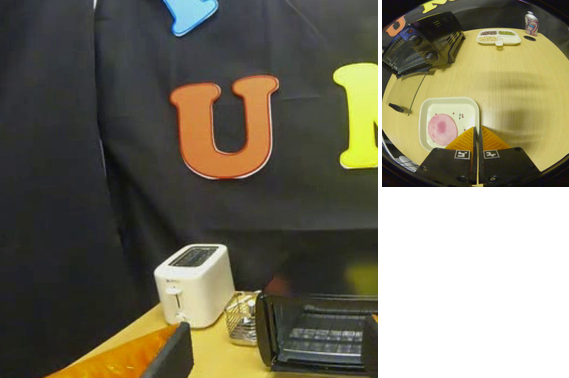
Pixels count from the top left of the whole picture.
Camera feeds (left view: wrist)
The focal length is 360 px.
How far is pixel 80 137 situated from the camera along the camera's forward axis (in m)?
1.012

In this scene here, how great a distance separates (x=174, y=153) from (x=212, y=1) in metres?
0.522

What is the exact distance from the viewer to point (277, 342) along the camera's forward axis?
0.538m

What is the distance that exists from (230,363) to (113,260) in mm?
572

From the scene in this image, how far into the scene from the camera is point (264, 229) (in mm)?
907

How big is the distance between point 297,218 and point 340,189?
139mm

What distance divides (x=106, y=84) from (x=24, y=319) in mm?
809

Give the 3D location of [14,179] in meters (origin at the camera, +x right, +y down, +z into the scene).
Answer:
(-0.467, -0.024, 0.866)

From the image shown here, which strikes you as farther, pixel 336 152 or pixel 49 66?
pixel 49 66

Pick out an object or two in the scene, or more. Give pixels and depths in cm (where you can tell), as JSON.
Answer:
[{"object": "white toaster", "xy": [194, 284], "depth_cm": 70.8}, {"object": "small wire basket", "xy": [241, 318]}, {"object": "black electric oven", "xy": [350, 301], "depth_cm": 44.2}]

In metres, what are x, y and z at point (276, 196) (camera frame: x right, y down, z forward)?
(0.221, 0.024, 0.891)

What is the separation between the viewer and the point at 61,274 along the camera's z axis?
3.087ft

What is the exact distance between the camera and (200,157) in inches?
38.58

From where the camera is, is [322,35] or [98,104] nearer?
[322,35]

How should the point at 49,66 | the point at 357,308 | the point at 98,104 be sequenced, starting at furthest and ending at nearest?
the point at 98,104, the point at 49,66, the point at 357,308

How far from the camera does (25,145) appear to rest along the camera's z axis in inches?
34.92

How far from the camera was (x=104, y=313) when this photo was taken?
3.357ft

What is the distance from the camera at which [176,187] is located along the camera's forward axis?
39.96 inches
